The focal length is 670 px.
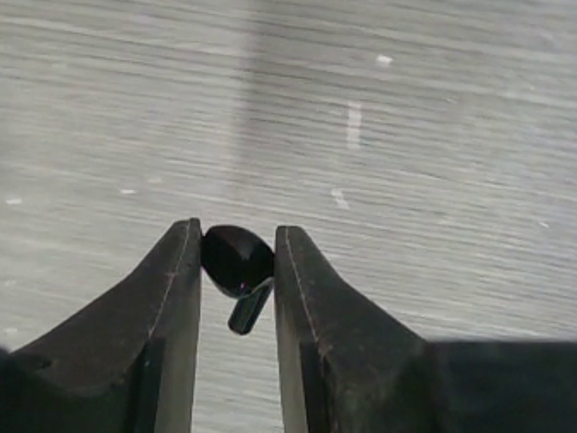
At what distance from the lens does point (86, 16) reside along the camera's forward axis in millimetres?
223

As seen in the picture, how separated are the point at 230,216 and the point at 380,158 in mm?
58

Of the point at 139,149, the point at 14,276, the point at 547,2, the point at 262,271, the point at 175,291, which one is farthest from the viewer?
the point at 14,276

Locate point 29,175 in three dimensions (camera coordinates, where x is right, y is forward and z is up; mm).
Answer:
(-96, 244, 15)

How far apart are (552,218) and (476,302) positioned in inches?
1.59

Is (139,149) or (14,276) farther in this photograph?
(14,276)

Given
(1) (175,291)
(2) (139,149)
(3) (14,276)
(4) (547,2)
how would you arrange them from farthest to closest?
1. (3) (14,276)
2. (2) (139,149)
3. (4) (547,2)
4. (1) (175,291)

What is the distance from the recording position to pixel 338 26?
0.724ft

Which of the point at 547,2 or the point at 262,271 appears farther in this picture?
the point at 547,2

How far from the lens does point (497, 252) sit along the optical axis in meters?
0.245

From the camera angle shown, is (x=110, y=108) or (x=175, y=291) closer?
(x=175, y=291)

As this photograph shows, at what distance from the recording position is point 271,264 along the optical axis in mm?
147

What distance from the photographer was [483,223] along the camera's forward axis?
0.242m

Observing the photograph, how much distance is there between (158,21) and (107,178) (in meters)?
0.061

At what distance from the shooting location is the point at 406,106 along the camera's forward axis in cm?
22.9

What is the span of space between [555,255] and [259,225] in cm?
10.5

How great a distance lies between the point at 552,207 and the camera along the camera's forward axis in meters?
0.239

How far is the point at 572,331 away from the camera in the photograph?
25.5 centimetres

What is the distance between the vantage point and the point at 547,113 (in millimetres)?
228

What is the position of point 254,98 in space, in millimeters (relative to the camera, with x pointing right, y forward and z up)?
(-12, 231, 41)

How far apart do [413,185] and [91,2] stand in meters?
0.128

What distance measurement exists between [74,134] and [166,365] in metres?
0.183

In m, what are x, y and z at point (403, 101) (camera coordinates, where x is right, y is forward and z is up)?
(0.039, 0.228, 0.039)
